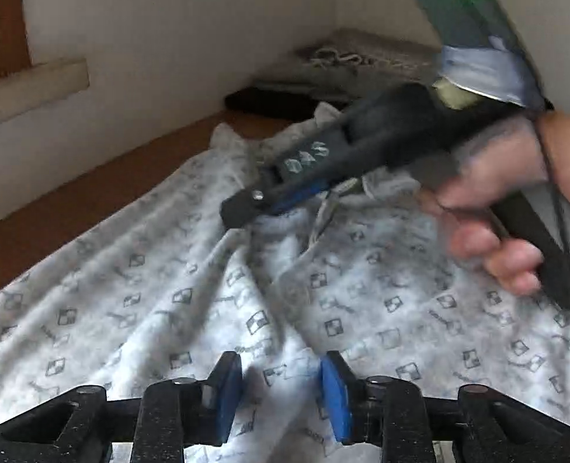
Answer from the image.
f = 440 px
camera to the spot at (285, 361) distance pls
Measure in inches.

6

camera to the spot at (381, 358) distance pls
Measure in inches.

7

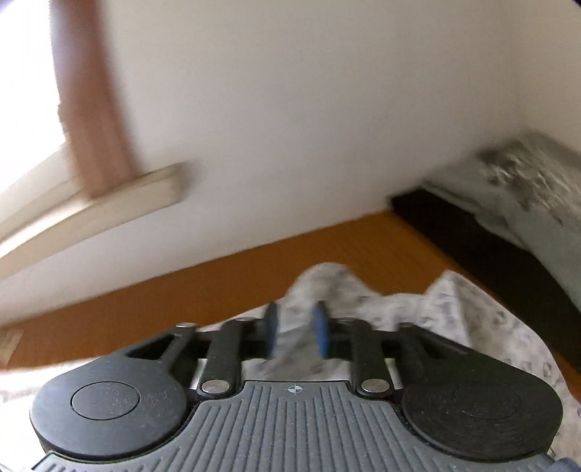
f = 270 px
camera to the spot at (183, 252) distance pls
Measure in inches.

12

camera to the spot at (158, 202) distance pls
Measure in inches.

9

